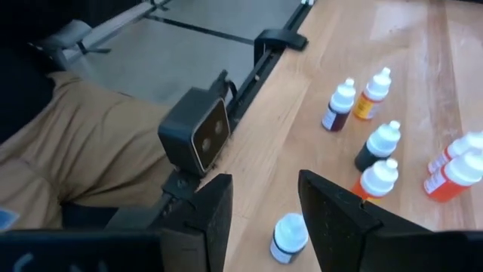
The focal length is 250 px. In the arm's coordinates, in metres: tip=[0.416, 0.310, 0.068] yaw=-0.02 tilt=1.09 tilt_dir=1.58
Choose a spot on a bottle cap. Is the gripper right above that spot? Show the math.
Bottle cap: at (290, 229)
Going straight down, the gripper lands at: (263, 233)
Gap right in the picture ~ 0.014 m
Gap up in the picture ~ -0.010 m
Picture right, in the arm's axes = (cos(yaw), sin(yaw)) = (cos(-0.02), sin(-0.02)) = (1.000, -0.020)
Picture up, in the arm's axes = (-sin(yaw), cos(yaw)) = (0.020, 1.000)
Move = gap right * picture right + gap up * picture up = 0.014 * (1.000, -0.020) + (-0.010) * (0.020, 1.000) = (0.014, -0.010) m
New position = tip + move = (0.416, 0.310) + (0.014, -0.010) = (0.430, 0.300) m
Length of the move = sqrt(0.014**2 + (-0.010)**2) = 0.017 m
Lined up (within 0.02 m)? 0.017 < 0.02, so yes
